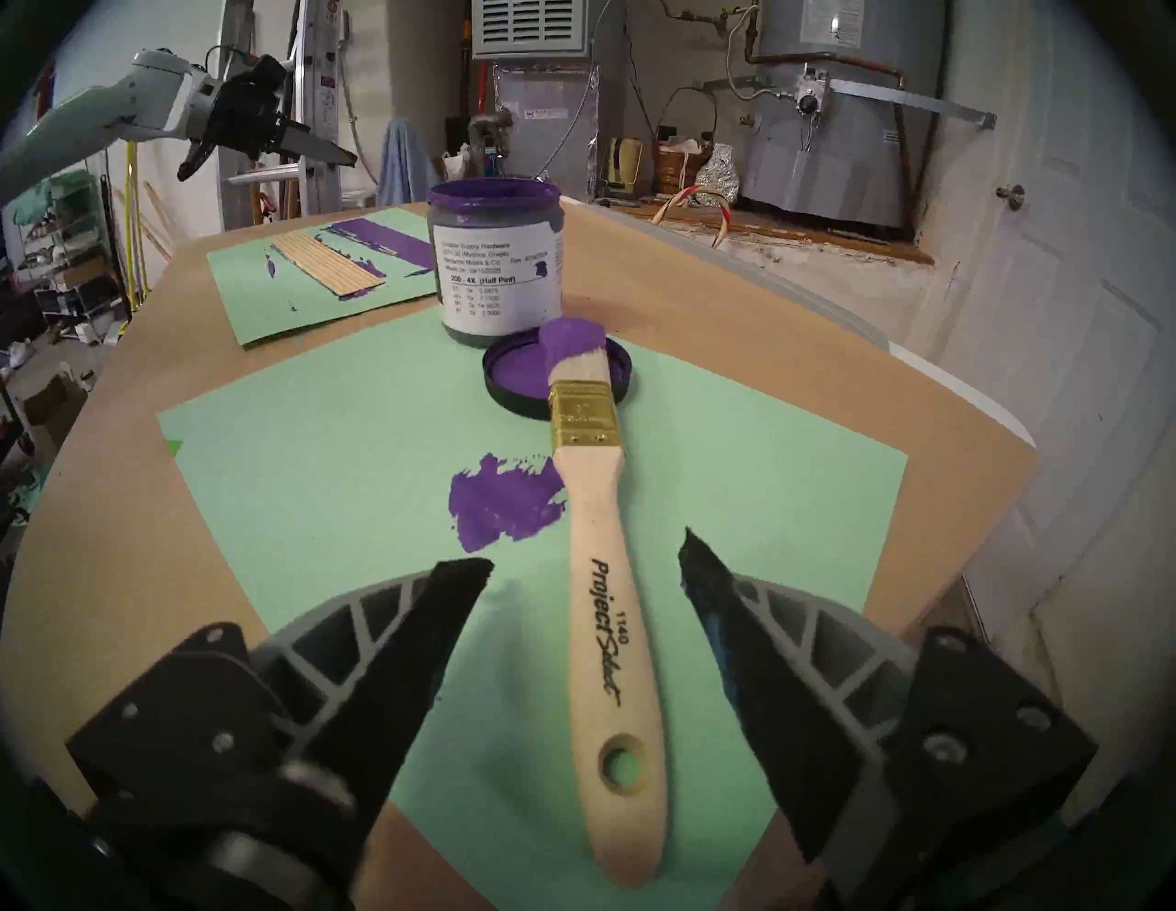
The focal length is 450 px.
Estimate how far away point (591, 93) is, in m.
1.322
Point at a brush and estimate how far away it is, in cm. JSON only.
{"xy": [614, 713], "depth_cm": 9.5}
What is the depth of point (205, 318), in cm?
26.8
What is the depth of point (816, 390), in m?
0.228
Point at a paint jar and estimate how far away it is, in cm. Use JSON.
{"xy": [496, 229], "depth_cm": 20.5}
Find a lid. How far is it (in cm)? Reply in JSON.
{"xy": [512, 368], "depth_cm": 22.0}
